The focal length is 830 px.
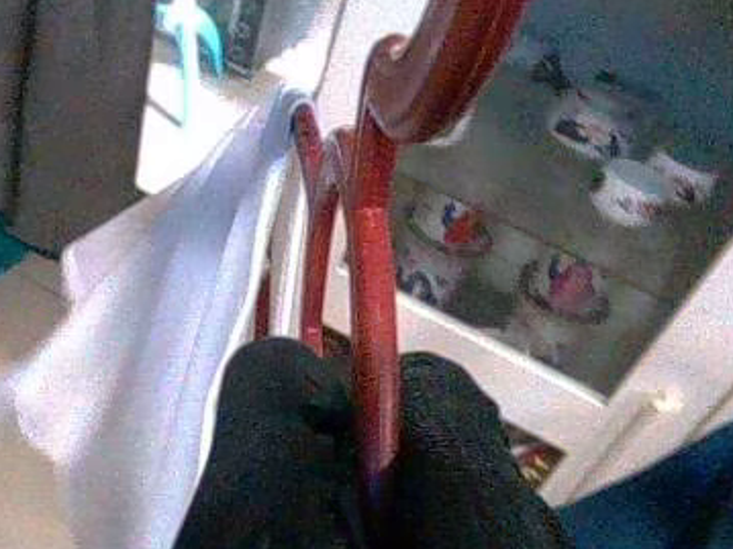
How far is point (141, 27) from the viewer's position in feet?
3.45

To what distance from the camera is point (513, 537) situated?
0.213 ft

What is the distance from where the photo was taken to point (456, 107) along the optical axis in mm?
65

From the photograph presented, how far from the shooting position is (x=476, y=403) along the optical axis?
8.1 cm

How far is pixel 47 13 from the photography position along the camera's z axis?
978 mm

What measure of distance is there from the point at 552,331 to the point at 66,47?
0.69 meters

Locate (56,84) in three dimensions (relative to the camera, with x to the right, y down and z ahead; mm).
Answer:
(-404, -248, 1046)

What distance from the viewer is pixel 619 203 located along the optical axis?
0.66 meters

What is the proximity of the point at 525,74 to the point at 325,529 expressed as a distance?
0.61 metres

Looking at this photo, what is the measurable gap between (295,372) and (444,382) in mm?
15

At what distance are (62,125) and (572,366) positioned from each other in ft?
2.47

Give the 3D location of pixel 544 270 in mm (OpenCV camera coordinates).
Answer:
(148, -3, 711)

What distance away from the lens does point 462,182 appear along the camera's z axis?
71.9 cm

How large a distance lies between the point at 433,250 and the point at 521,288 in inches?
3.34

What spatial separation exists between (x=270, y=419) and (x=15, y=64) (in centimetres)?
110.9

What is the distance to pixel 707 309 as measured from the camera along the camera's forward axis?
590mm

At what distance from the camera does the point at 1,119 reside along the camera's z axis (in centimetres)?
109.9

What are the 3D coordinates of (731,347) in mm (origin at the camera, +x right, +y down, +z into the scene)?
(249, 51, 591)
